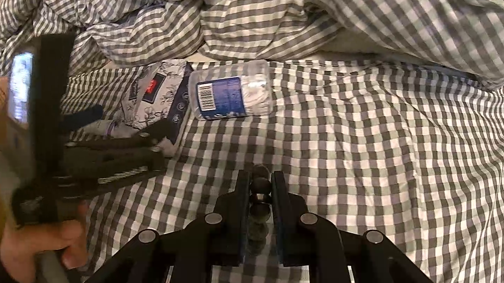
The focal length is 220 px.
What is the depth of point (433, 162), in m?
0.186
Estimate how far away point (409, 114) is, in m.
0.218
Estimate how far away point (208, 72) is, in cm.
23.2
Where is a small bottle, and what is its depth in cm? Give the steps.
Position in the image: (225, 90)
Endpoints: (189, 96), (271, 86)
Size in the image = √((271 - 189)² + (96 - 86)²) = 83 px
True size ≈ 8.8 cm
Depth = focal length · true size / size in the image = 220 · 8.8 / 83 = 23.3 cm
